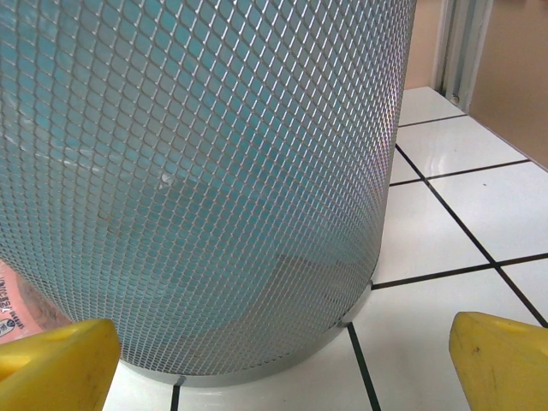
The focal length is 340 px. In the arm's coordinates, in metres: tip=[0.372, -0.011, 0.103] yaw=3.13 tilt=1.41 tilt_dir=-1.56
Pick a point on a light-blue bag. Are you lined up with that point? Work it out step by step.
Light-blue bag: pixel (198, 180)
Where the gripper would land if lowered vertically: below the picture
Error right in the picture ≈ -0.016 m
Error up in the picture ≈ 0.022 m
Picture right, in the arm's axes = (cos(yaw), sin(yaw)) = (cos(3.13), sin(3.13)) = (-1.000, 0.012)
Picture up, in the arm's axes = (-sin(yaw), cos(yaw)) = (-0.012, -1.000)
Move = error right × picture right + error up × picture up = -0.016 × (-1.000, 0.012) + 0.022 × (-0.012, -1.000) = (0.016, -0.022) m
Goal = tip + move = (0.372, -0.011) + (0.016, -0.022) = (0.388, -0.033) m
Distance to move = √(0.016² + (-0.022)²) = 0.027 m
Lined up (within 0.02 m)? 0.027 ≥ 0.02, so no
